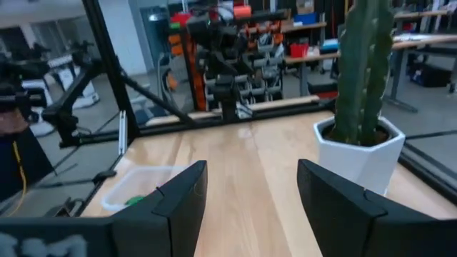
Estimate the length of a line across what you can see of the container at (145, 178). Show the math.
Physical size ≈ 13.4 cm
Edges: (101, 204), (167, 166)
Apparent size = √((167 − 101)² + (204 − 166)²) = 76 px
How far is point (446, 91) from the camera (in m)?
3.06
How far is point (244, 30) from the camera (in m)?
2.20
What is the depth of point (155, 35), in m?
4.87
